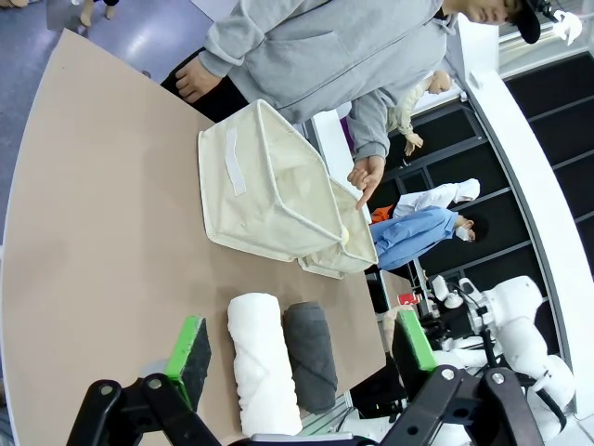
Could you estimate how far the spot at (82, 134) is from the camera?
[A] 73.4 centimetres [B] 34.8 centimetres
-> B
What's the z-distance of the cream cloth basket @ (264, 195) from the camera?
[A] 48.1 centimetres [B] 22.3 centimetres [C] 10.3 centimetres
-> A
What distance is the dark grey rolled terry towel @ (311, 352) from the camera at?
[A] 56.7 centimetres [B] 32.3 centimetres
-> A
